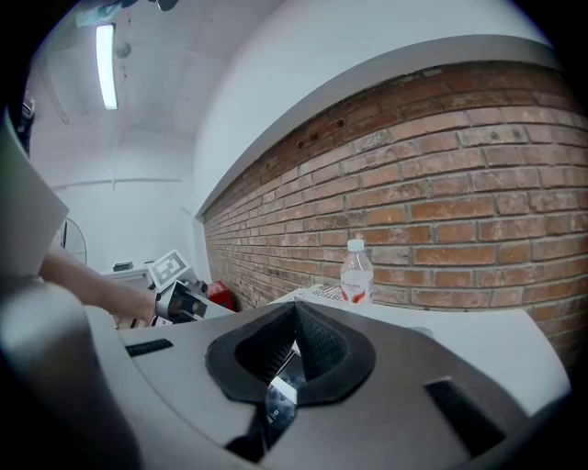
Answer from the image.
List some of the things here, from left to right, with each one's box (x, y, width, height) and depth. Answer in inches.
1. red box: [207, 281, 28, 30]; 44.3 in
2. clear plastic bottle: [341, 240, 33, 71]; 9.7 in

